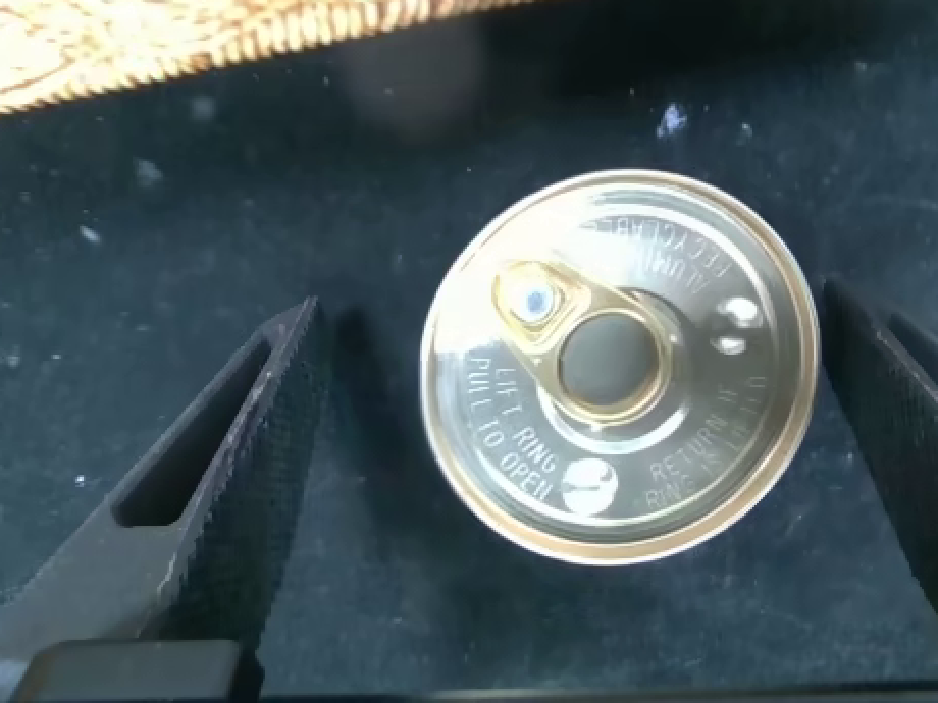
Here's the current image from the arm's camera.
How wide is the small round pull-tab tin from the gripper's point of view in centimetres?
Approx. 6.0 centimeters

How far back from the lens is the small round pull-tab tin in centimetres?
Approx. 10.0 centimeters

